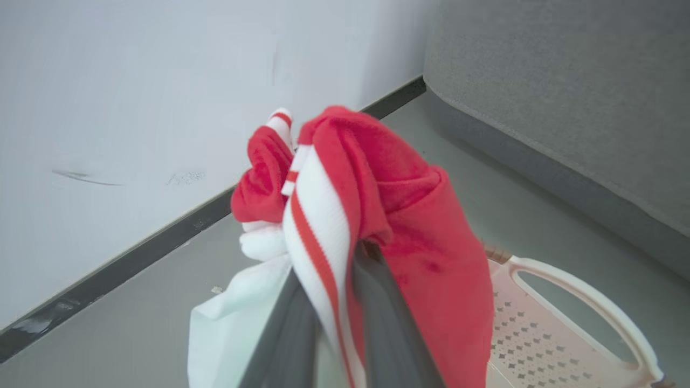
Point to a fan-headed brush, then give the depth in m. Not in frame.
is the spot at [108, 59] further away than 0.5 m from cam No.
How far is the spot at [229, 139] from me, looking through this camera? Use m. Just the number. 0.431
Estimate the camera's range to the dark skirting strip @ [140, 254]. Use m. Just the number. 0.441
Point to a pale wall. [161, 81]
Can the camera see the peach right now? No.
